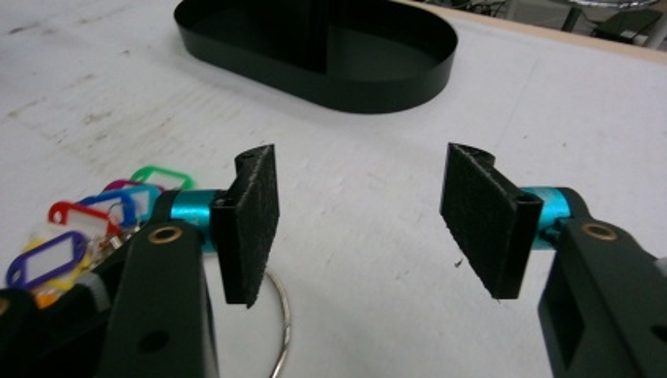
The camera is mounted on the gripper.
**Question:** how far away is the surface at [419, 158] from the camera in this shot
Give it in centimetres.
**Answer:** 23.6 cm

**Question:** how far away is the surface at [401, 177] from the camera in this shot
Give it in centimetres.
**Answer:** 22.4 cm

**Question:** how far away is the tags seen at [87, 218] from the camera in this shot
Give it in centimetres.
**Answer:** 19.1 cm

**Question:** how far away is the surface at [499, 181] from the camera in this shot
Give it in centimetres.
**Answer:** 8.3 cm

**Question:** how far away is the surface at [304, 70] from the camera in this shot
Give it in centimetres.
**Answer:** 26.4 cm

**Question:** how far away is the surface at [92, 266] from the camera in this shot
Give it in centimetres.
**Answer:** 17.3 cm

